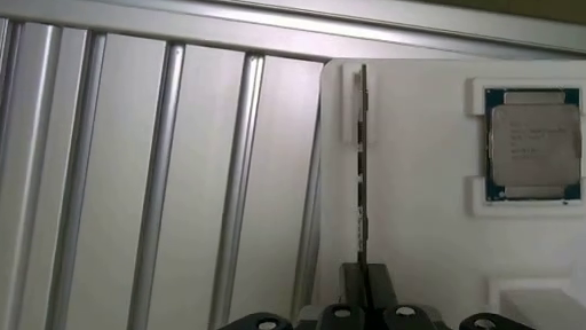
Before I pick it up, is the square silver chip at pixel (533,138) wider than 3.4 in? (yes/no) No.
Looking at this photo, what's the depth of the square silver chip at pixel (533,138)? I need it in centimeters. It's about 20.8 cm away.
